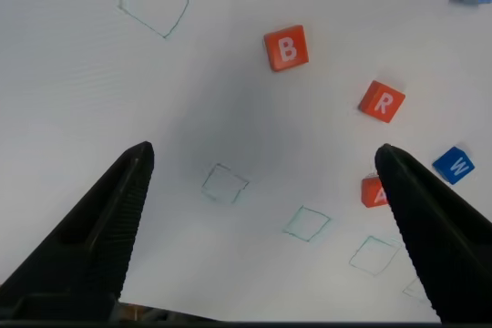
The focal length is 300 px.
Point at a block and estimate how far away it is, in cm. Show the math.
Position in the image: (286, 46)
Endpoints: (282, 30), (292, 67)
Size in pixels = √((292 − 282)² + (67 − 30)²) = 38 px
Real size ≈ 3.0 cm
Distance from the camera = focal length × real size / size in pixels = 300 × 3.0 / 38 = 23.7 cm
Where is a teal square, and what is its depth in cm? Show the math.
Position in the image: (309, 222)
Endpoints: (297, 237), (317, 211)
Size in pixels = √((317 − 297)² + (237 − 211)²) = 33 px
Real size ≈ 4.0 cm
Distance from the camera = focal length × real size / size in pixels = 300 × 4.0 / 33 = 36.4 cm
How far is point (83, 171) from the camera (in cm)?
27.8
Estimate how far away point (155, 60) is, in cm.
24.3
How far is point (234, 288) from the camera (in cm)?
37.4
